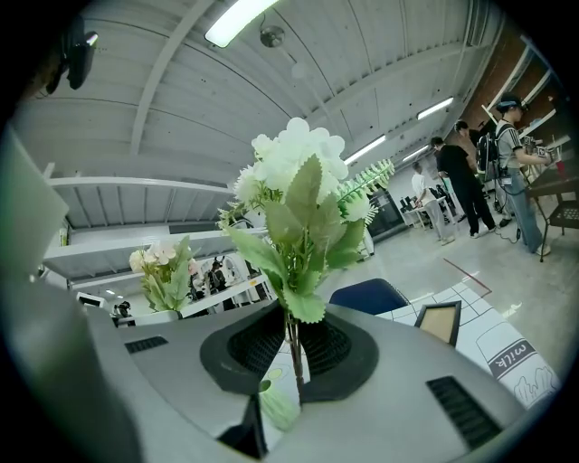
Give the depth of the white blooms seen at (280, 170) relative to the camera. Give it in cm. 9.1 centimeters.
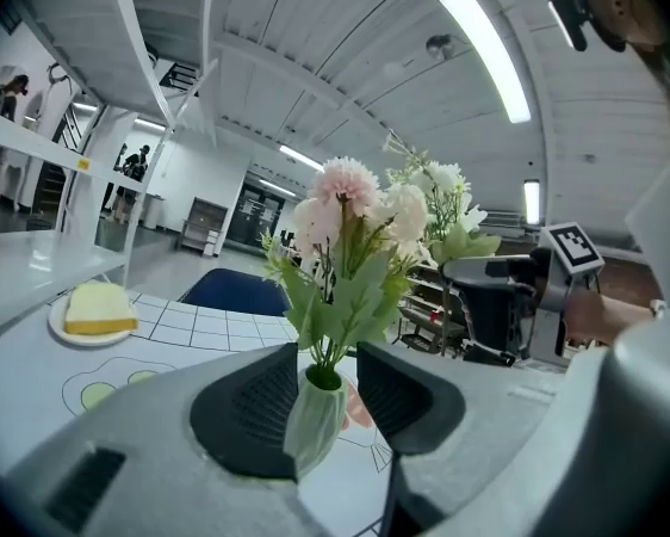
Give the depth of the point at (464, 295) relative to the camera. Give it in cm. 20.2 centimeters.
